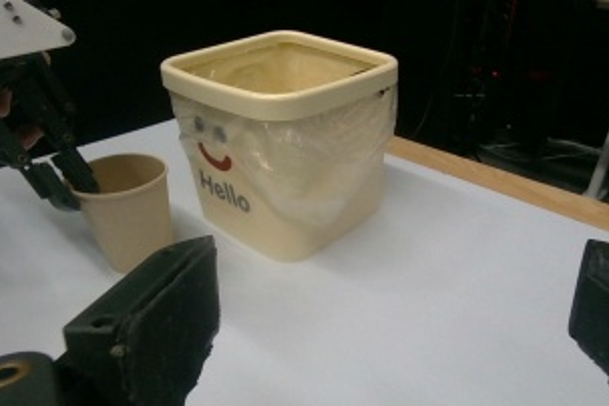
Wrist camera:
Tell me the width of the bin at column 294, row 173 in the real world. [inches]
7.3 inches.

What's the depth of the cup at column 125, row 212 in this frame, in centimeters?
32.5 centimeters.

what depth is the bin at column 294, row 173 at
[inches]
12.9 inches.

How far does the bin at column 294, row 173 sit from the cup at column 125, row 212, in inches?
5.1 inches.

